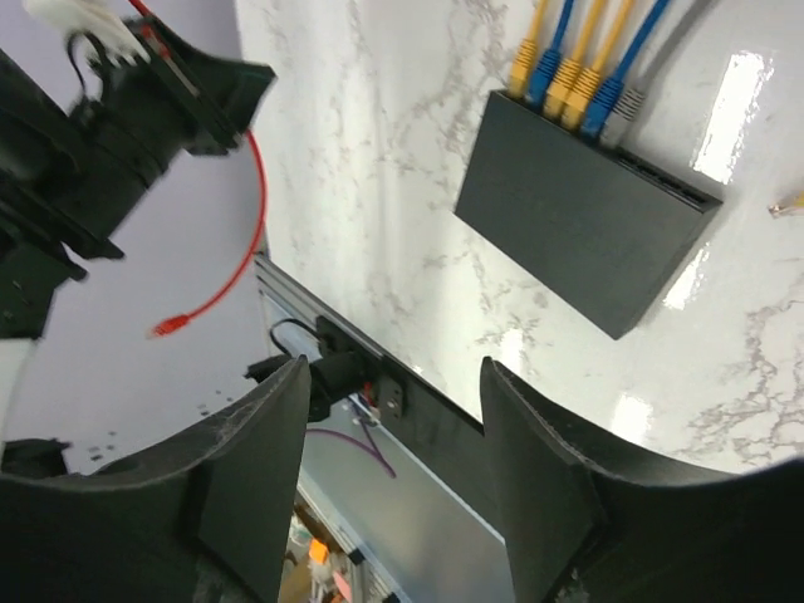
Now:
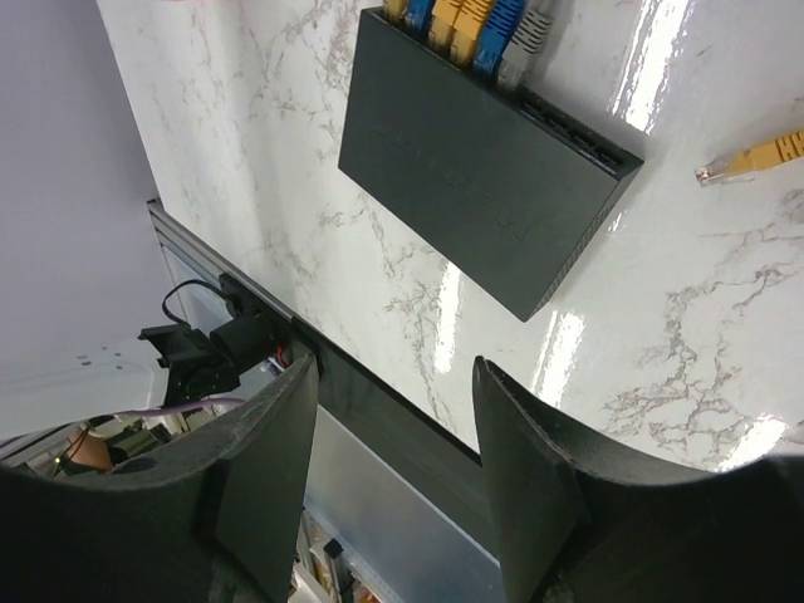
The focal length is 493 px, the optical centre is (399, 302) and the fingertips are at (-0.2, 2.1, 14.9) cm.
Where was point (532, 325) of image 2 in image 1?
[621, 347]
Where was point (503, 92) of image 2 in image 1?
[604, 149]
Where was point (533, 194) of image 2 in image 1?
[628, 228]
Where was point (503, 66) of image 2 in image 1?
[606, 130]
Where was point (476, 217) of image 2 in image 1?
[577, 250]
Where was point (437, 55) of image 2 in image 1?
[551, 123]
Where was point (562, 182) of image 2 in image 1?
[653, 218]
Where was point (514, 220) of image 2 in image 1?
[611, 251]
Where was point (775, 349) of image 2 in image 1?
out of view
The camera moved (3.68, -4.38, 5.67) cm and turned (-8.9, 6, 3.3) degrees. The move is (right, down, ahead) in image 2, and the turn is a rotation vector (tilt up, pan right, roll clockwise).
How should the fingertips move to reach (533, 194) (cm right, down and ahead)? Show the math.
In image 1: (628, 228)
Lens distortion: small
Without the rotation = (628, 228) rotated by (8.9, -6, -3.3) degrees = (568, 140)
Parallax in y = 140 - 194 = -54 px
Pixels from centre = 140 - 302 = -162 px
Depth = (focal length * move down - pixels from centre * move ahead) / parallax = (493 * (-4.38) - (-162) * 5.67) / (-54) = (-2159.34 - (-918.54)) / (-54) = -1240.8 / (-54) = 23.0 cm
Right of the camera = (x - centre x) * depth / focal length = (533 - 399) * 23.0 / 493 = 6.3 cm
Down from the camera = (y - centre y) * depth / focal length = (194 - 302) * 23.0 / 493 = -5.0 cm
From the fingertips = (right, down, depth) - fingertips = (6.3, -5.0, 23.0) - (-0.2, 2.1, 14.9) = (6.5, -7.1, 8.1) cm
Between the fingers? no
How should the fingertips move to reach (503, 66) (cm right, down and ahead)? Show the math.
In image 1: (606, 130)
Lens distortion: small
Without the rotation = (606, 130) rotated by (8.9, -6, -3.3) degrees = (547, 36)
Parallax in x = 547 - 503 = 44 px
Pixels from centre = 547 - 399 = 148 px
Depth = (focal length * move right - pixels from centre * move ahead) / parallax = (493 * 3.68 - 148 * 5.67) / 44 = (1814.24 - 839.16) / 44 = 975.08 / 44 = 22.2 cm
Right of the camera = (x - centre x) * depth / focal length = (503 - 399) * 22.2 / 493 = 4.7 cm
Down from the camera = (y - centre y) * depth / focal length = (66 - 302) * 22.2 / 493 = -10.6 cm
From the fingertips = (right, down, depth) - fingertips = (4.7, -10.6, 22.2) - (-0.2, 2.1, 14.9) = (4.9, -12.7, 7.3) cm
Between the fingers? no
